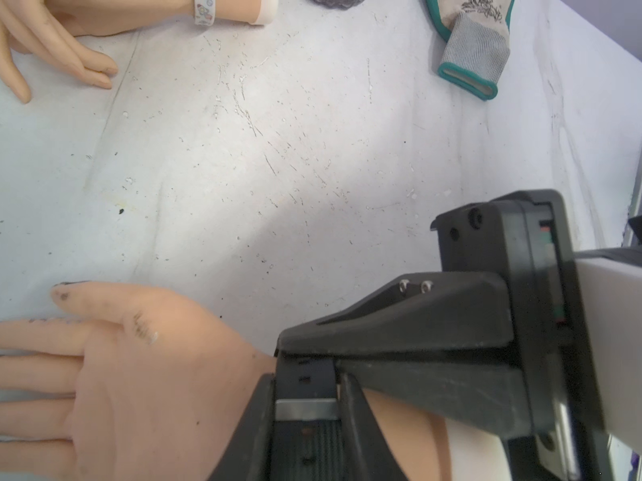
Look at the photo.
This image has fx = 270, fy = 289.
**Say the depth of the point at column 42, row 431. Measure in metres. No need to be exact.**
0.14

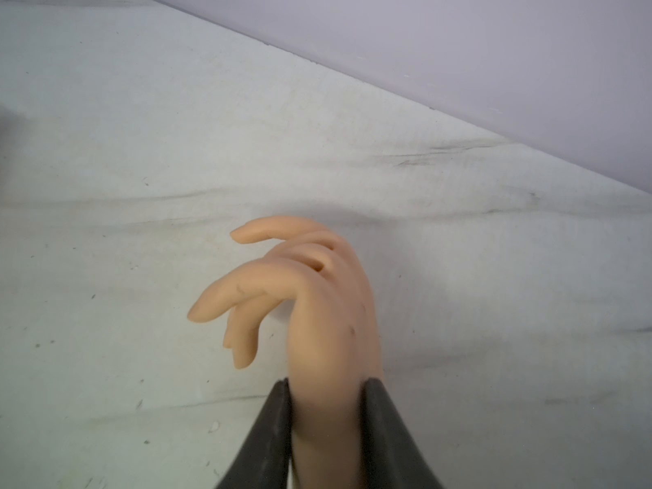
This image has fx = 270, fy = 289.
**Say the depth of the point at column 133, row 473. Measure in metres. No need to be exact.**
0.14

